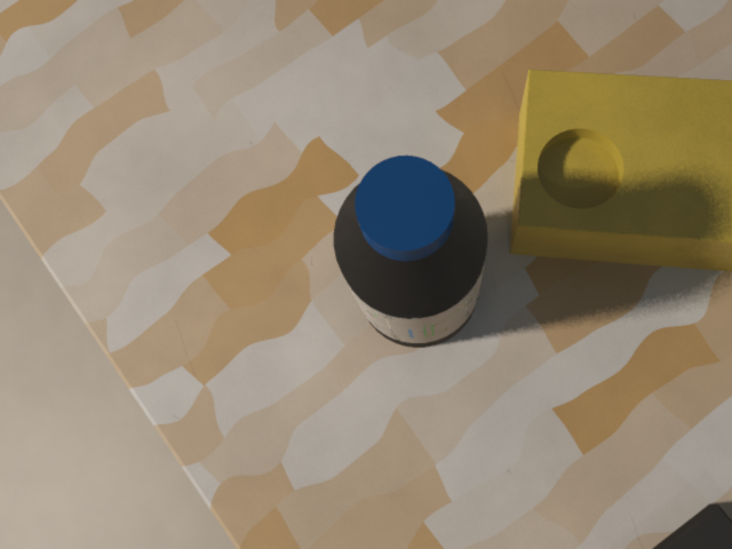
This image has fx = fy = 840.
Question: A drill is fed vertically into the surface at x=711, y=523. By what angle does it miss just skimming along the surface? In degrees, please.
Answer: 89 deg

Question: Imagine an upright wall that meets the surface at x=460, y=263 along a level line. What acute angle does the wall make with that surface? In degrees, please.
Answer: 28 deg

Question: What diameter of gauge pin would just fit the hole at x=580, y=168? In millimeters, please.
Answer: 34 millimetres

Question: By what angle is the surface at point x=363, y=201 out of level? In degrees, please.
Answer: 0 deg

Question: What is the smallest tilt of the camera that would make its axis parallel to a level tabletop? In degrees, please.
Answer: 76 deg

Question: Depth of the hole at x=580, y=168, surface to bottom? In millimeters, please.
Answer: 10 millimetres

